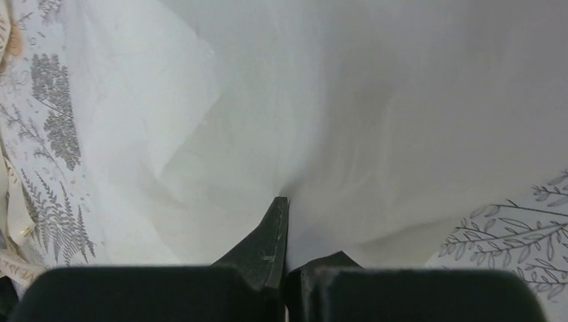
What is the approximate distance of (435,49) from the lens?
0.398 feet

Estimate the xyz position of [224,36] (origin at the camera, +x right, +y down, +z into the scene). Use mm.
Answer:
(-28, -59, 169)

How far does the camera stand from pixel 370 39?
0.132 meters

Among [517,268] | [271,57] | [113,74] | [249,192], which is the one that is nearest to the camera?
[517,268]

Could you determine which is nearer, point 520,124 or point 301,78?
point 520,124

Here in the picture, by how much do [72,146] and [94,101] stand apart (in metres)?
0.058

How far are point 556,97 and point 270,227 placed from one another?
0.315 ft

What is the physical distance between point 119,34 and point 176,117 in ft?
0.197

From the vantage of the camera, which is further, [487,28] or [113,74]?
[113,74]

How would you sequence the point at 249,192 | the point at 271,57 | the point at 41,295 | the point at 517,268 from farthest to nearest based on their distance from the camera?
the point at 249,192 → the point at 271,57 → the point at 517,268 → the point at 41,295

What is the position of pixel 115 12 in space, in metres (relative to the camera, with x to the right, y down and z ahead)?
(-0.096, -0.085, 0.204)

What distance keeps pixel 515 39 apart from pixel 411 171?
5.5 cm

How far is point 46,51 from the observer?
261 mm

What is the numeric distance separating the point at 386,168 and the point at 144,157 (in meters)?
0.154

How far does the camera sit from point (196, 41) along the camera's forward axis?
17.9cm

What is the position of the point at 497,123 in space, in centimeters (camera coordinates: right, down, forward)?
(7.1, -1.3, 11.8)

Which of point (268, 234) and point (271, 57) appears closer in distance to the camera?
point (268, 234)

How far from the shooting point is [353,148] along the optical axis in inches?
5.81

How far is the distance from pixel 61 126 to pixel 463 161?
0.283m

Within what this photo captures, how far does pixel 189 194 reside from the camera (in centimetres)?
21.4

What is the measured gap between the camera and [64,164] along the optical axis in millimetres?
295

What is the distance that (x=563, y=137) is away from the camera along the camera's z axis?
0.358ft

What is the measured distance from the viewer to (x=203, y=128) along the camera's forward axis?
192 mm
